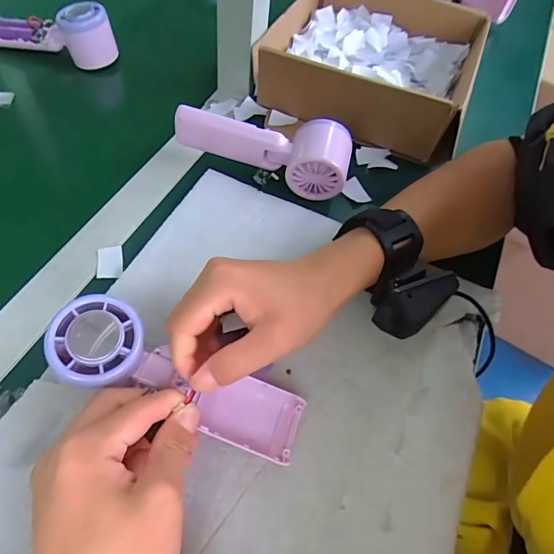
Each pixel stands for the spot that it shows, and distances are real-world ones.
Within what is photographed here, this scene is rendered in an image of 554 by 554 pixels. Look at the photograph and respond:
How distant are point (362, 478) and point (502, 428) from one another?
0.218 meters

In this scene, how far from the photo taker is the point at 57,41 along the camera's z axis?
1.505ft

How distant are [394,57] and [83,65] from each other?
378mm

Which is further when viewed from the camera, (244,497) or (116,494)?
(244,497)

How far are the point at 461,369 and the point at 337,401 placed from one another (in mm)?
98

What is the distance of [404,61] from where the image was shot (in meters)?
0.519

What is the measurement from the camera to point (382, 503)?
0.889ft

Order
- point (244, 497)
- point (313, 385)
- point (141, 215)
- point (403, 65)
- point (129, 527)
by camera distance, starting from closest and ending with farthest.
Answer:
point (129, 527) → point (244, 497) → point (313, 385) → point (141, 215) → point (403, 65)

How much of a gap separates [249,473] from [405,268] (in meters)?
0.176

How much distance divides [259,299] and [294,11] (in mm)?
388

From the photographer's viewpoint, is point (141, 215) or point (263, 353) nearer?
point (263, 353)

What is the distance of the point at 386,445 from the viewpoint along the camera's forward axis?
0.289m

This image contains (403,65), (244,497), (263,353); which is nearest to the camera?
(263,353)

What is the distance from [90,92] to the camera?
20.28 inches

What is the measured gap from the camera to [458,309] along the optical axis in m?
0.356

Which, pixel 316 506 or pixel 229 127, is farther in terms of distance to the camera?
pixel 229 127

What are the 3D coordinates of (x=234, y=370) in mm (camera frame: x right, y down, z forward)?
(-25, 53, 241)

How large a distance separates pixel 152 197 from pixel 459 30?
43.0cm

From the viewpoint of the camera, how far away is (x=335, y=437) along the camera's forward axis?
28.9cm

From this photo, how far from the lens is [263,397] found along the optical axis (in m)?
0.288

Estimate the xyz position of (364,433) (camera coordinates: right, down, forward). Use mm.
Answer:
(58, 104, 292)

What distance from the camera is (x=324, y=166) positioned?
36.8 centimetres

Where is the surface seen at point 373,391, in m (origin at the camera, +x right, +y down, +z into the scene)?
(0.068, 0.080, 0.307)
